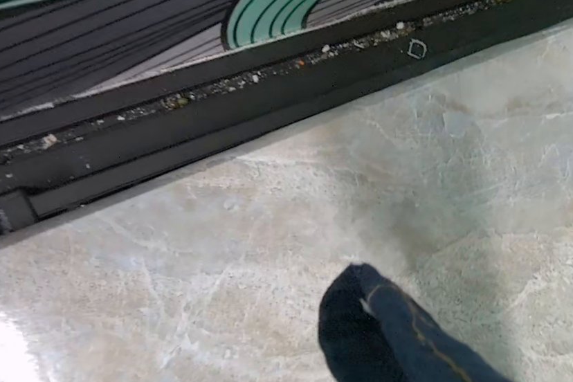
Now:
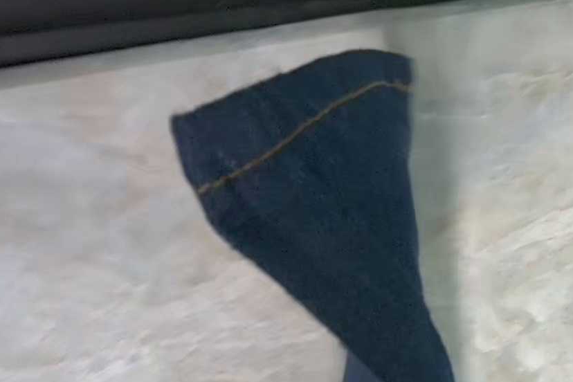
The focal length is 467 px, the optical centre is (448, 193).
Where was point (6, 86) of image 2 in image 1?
[281, 138]
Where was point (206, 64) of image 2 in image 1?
[395, 102]
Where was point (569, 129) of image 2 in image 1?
out of view
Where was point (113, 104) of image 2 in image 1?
[343, 141]
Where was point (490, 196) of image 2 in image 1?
out of view
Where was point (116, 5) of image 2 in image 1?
[317, 90]
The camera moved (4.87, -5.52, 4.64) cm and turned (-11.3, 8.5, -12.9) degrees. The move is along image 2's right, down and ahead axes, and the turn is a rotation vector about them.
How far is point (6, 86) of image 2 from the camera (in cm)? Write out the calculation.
Same point in image 1: (281, 138)
Lens distortion: small
With the camera's turn undone = (281, 138) rotated by (11.3, -8.5, 12.9) degrees = (217, -15)
Parallax in x = 217 − 6 = 211 px
Pixels from centre = 217 − 448 = -231 px
Depth = (focal length × move right − pixels from centre × move ahead) ÷ parallax = (467 × 4.87 − (-231) × 4.64) ÷ 211 = (2274.29 − (-1071.84)) ÷ 211 = 3346.13 ÷ 211 = 15.9 cm
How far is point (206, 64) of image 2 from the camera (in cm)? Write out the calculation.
Same point in image 1: (395, 102)
Lens distortion: small, but non-square pixels can throw off triangulation
Depth ≈ 18.7 cm
